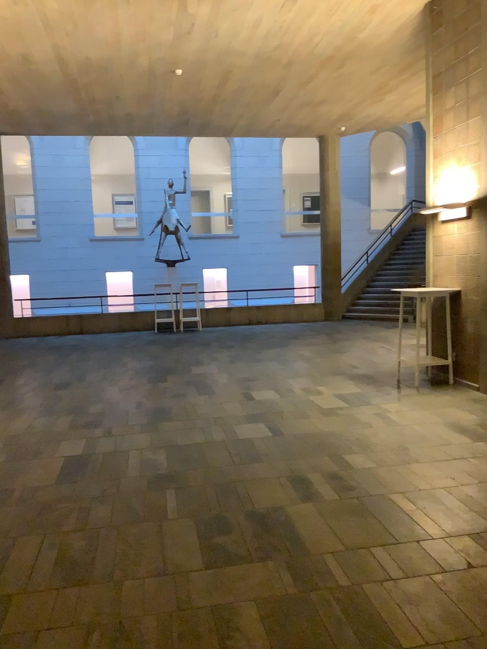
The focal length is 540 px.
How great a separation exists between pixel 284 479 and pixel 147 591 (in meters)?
1.48

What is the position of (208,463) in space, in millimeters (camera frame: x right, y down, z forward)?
(-266, 1132, 4168)

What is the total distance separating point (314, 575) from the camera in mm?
2645

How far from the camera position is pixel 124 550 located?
2.93 m

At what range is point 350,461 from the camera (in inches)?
162

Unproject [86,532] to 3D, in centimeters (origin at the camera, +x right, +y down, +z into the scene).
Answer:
(-91, 125, 314)

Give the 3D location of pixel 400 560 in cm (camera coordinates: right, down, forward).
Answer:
(81, 124, 275)

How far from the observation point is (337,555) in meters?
2.81

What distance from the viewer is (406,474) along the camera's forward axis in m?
3.84

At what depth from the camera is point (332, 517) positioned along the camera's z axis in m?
3.23

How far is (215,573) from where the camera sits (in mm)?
2691

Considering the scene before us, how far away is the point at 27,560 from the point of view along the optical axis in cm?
286

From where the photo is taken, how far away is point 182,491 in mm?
3666

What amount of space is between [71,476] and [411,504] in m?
2.38
